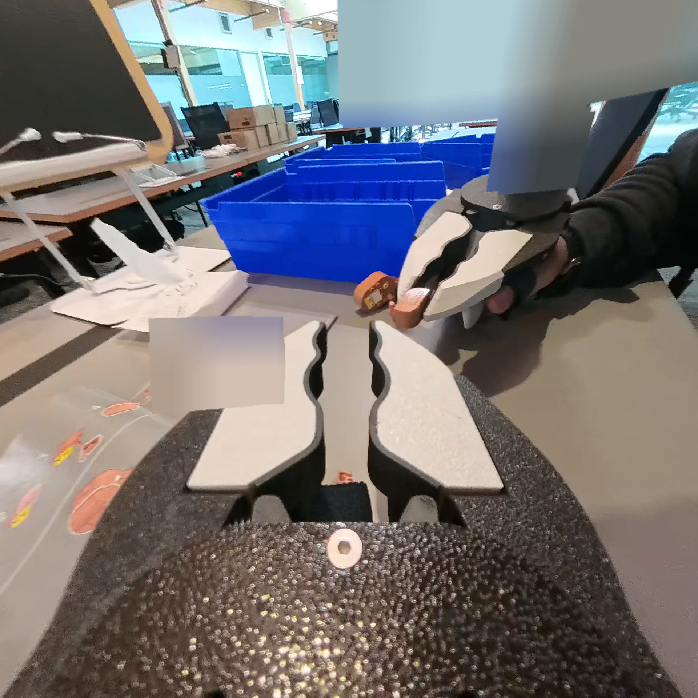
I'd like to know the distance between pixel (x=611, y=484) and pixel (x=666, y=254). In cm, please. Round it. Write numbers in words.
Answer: Twenty-eight centimetres
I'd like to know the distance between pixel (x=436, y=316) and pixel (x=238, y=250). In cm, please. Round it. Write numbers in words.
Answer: Thirty-four centimetres
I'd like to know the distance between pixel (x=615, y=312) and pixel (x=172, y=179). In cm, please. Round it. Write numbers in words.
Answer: Two hundred six centimetres
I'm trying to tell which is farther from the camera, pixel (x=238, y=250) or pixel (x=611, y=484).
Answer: Pixel (x=238, y=250)
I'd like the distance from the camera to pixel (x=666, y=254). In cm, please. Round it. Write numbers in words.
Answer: Thirty-one centimetres
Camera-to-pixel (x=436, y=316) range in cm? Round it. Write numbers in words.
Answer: Nineteen centimetres
